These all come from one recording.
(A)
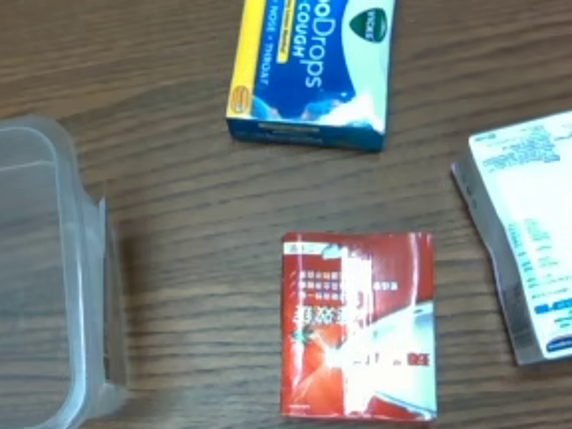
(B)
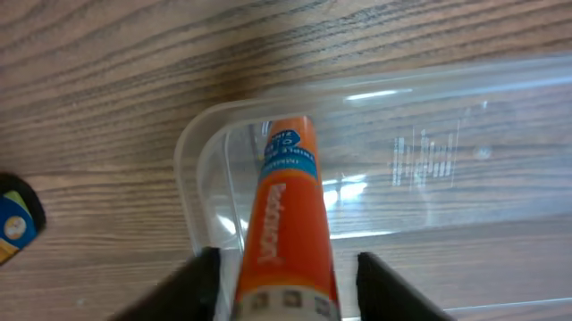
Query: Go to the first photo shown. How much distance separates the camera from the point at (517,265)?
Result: About 29.7 centimetres.
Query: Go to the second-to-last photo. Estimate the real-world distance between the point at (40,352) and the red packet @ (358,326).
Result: About 16.9 centimetres.
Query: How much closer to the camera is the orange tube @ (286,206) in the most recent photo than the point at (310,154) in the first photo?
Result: 26.9 centimetres.
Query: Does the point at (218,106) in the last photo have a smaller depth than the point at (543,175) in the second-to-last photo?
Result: Yes.
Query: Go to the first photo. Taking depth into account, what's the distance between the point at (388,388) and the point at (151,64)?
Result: About 22.6 centimetres.
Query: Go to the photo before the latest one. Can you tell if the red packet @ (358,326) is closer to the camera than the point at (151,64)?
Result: Yes.
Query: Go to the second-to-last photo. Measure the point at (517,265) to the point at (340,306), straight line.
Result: About 7.9 centimetres.
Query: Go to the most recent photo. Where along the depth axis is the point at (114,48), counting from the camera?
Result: About 16.4 centimetres.
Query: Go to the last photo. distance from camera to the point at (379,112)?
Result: About 18.0 centimetres.
